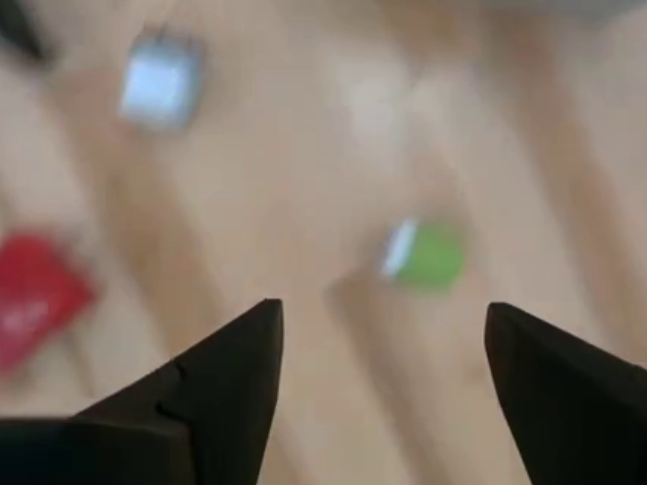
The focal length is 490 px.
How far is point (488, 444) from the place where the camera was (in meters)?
0.279

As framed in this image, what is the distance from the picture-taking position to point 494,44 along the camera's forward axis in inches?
10.38

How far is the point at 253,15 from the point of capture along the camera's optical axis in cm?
25.1

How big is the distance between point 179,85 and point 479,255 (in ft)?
0.585

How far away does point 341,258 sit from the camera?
0.265m

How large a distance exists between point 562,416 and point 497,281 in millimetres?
208

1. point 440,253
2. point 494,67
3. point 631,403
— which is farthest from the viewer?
point 494,67

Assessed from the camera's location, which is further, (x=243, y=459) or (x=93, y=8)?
(x=93, y=8)

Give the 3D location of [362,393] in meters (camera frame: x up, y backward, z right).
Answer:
(-0.083, -0.270, 0.022)

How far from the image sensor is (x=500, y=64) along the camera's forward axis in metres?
0.265

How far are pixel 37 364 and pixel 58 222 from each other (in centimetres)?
7.4

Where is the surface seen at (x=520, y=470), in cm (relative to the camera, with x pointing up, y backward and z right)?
(-13.3, -28.2, 11.6)

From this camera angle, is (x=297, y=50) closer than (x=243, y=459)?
No

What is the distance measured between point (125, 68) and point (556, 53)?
0.761 feet

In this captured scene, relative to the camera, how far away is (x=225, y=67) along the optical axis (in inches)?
9.92

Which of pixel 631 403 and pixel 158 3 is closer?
pixel 631 403

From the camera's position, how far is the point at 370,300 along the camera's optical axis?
26.8cm

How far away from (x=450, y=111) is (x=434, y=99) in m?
0.011

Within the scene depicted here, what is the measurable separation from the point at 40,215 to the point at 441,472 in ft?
0.841

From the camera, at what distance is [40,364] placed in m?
0.254

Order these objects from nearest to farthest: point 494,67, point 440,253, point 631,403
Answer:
point 631,403 < point 440,253 < point 494,67

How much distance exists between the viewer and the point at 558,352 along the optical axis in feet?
0.255

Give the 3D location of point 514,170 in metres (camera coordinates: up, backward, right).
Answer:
(0.040, -0.269, 0.107)
